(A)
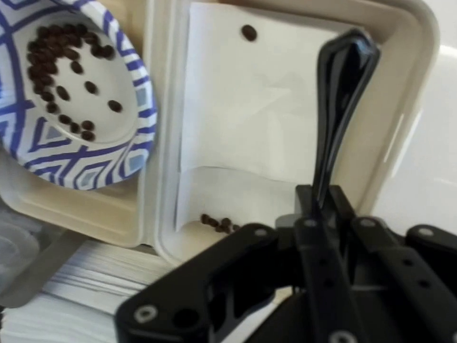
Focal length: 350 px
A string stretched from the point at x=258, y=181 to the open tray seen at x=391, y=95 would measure 125 millimetres.
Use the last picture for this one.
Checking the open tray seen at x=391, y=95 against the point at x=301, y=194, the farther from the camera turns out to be the open tray seen at x=391, y=95.
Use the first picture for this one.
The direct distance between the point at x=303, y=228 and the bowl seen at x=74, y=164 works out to 231 millimetres.
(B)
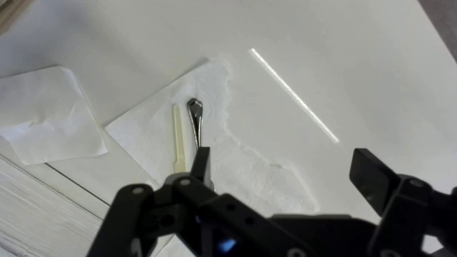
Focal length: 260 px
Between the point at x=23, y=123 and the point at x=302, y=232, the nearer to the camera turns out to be the point at x=302, y=232.
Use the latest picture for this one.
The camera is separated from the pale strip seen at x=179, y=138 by 347 millimetres.
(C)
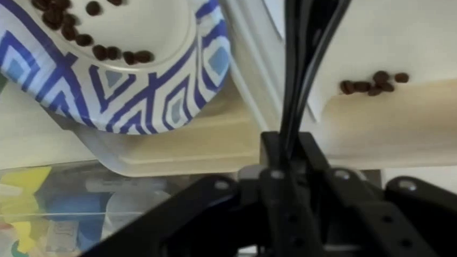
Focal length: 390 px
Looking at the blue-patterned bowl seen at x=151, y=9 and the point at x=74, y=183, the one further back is the point at x=74, y=183.
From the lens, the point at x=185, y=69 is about 221 millimetres away.
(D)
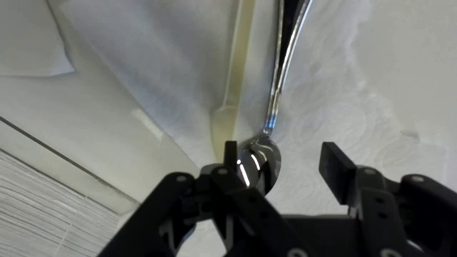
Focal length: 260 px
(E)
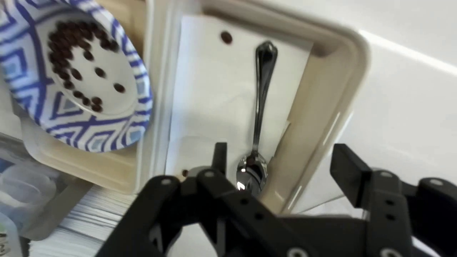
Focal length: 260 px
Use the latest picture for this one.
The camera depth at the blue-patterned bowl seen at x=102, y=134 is 273 millimetres.
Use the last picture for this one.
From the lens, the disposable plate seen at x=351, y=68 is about 201 millimetres away.
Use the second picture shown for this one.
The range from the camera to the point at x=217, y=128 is 340 millimetres.
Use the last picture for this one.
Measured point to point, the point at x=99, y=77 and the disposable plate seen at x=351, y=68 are 237 millimetres apart.
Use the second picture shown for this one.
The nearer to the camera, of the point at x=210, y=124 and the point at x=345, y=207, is the point at x=210, y=124.
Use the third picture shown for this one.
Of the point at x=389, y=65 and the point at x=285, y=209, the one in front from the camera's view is the point at x=285, y=209.
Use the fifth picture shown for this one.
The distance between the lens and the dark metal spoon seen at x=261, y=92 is 256 millimetres.
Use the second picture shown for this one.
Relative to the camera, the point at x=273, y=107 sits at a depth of 327 millimetres.
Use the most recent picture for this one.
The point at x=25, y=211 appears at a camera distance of 299 millimetres.
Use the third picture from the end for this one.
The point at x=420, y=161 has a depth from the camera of 224 millimetres.
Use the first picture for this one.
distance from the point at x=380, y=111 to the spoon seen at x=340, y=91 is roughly 122 millimetres
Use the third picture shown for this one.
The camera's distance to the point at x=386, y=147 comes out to 235 millimetres.
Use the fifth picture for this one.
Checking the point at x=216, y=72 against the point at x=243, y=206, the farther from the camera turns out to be the point at x=216, y=72.
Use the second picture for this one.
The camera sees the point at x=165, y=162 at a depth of 365 millimetres.
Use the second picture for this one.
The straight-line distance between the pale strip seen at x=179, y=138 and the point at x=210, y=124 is 46 millimetres.
